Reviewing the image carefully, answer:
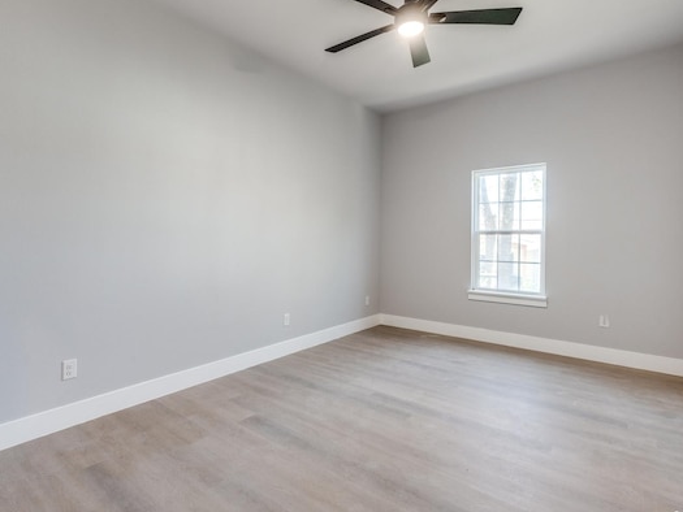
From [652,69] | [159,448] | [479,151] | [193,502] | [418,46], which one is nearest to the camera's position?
[193,502]

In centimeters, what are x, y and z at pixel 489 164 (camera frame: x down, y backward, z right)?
(-106, -470, 169)

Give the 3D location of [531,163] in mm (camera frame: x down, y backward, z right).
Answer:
(-1010, -4432, 2035)

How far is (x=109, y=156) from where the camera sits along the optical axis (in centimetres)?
259

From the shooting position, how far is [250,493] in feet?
6.18

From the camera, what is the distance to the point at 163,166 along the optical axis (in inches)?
115

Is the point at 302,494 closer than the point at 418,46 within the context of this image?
Yes

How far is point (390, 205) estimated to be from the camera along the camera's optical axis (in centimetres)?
550

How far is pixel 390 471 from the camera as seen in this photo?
210 centimetres

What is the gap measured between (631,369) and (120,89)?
4.92 metres

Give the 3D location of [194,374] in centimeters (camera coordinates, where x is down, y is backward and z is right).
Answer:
(98, -319, -121)

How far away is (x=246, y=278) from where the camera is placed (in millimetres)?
3638

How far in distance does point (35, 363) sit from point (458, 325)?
423cm

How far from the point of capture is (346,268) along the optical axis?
5.00 metres

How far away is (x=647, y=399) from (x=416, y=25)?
3178mm

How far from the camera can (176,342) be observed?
306 centimetres

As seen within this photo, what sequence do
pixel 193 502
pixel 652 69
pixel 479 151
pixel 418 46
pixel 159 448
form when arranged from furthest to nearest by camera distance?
pixel 479 151 > pixel 652 69 > pixel 418 46 > pixel 159 448 > pixel 193 502

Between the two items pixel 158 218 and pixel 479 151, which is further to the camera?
pixel 479 151

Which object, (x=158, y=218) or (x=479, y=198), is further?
(x=479, y=198)

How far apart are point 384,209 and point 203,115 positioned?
9.80 feet

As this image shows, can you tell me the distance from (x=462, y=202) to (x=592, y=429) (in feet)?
9.41

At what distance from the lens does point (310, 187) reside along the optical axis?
4.39 metres

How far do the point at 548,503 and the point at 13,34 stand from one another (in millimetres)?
3723
